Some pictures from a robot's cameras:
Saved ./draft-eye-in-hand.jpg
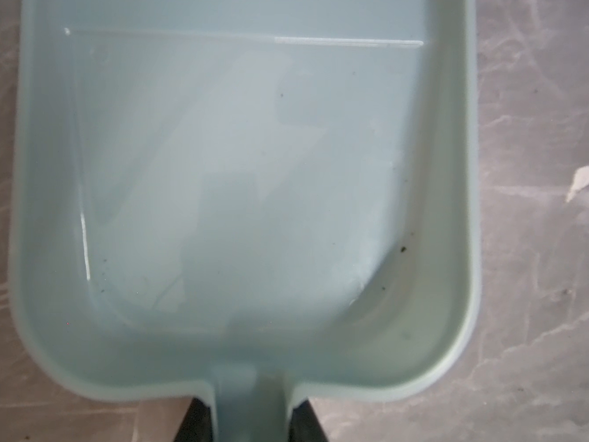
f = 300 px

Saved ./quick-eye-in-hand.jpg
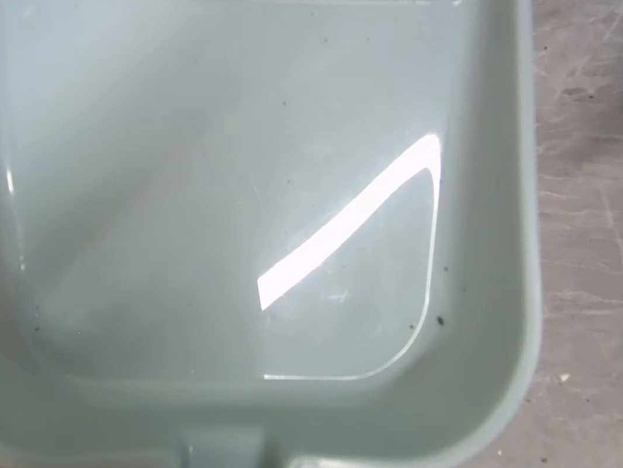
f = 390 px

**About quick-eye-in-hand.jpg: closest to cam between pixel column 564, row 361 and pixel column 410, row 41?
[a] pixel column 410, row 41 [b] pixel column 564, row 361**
[a] pixel column 410, row 41

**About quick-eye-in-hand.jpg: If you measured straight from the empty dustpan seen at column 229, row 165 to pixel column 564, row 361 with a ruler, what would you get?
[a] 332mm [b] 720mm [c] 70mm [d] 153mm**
[d] 153mm

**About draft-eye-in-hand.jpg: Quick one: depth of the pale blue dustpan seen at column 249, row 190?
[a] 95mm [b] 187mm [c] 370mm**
[a] 95mm

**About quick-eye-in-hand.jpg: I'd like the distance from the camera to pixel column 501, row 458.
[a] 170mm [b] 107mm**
[a] 170mm

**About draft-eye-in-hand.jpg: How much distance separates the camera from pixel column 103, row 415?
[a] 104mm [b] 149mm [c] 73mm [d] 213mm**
[a] 104mm

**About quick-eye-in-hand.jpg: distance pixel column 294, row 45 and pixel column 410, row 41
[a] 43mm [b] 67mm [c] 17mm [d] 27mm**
[d] 27mm

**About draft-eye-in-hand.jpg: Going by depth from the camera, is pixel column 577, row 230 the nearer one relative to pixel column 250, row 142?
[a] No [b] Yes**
[a] No

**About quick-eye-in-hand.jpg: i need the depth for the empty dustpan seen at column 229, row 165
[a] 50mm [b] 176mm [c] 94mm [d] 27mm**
[c] 94mm

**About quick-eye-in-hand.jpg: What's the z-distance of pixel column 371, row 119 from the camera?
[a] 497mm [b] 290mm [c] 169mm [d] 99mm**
[d] 99mm

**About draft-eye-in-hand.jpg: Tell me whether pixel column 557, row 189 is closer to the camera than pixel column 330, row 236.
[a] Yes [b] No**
[b] No

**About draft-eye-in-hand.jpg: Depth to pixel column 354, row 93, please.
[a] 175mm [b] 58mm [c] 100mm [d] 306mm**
[c] 100mm

